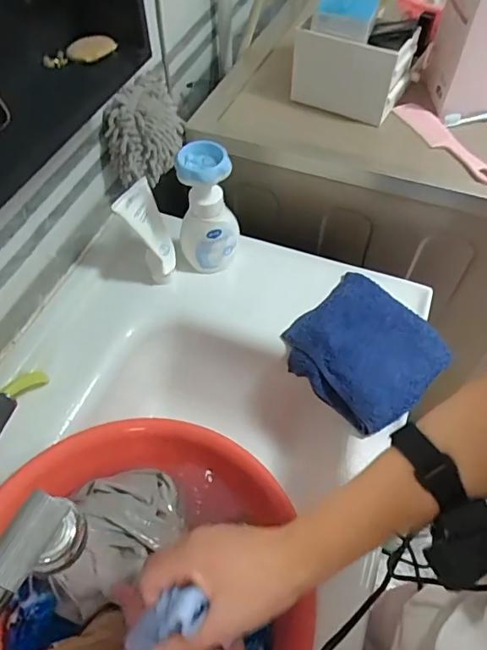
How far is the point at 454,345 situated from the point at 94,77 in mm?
735

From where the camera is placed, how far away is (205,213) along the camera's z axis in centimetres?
64.7

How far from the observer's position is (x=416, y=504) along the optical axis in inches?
13.29

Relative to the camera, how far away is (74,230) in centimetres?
67.4

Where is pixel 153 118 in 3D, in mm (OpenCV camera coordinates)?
(-125, -287, 664)

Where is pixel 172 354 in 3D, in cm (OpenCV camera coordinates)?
(-10.8, 4.5, 73.4)

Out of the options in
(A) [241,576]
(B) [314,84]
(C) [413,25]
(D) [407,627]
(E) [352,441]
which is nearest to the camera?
(A) [241,576]

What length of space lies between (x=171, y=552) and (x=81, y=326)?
17.79 inches

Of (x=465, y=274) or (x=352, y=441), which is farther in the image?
(x=465, y=274)

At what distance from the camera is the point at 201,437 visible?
0.594 metres

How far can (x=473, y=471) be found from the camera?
0.347 m

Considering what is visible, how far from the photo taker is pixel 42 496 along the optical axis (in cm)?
31.5

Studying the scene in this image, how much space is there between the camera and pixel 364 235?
79.1 centimetres

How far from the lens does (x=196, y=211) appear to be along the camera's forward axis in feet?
2.113

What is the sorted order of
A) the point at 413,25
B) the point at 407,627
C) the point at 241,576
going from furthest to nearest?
the point at 413,25, the point at 407,627, the point at 241,576

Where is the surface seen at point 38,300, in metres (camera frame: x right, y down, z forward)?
(-0.283, -0.034, 0.661)

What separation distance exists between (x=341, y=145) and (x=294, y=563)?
0.601 meters

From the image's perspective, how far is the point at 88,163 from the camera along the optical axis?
0.673 m

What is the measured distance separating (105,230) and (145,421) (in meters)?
0.308

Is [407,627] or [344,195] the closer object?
[407,627]

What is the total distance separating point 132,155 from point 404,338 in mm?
454

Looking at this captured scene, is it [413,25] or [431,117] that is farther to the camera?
[431,117]

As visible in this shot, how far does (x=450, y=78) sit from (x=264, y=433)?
23.80 inches
